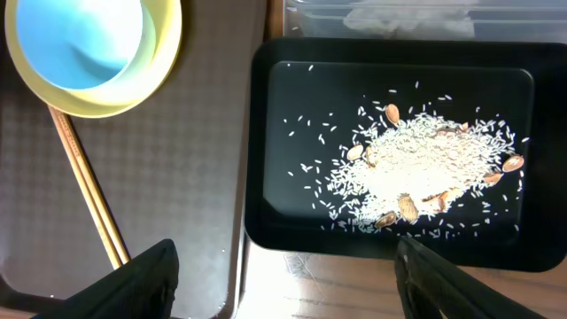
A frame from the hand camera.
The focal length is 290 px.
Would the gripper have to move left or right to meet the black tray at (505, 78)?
Right.
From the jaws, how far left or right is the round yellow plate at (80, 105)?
0.210 metres to the left.
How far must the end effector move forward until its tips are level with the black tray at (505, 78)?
Around 0.203 metres.
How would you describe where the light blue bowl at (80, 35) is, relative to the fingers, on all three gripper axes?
0.210 metres to the left, then 0.065 metres up, then 0.249 metres forward.
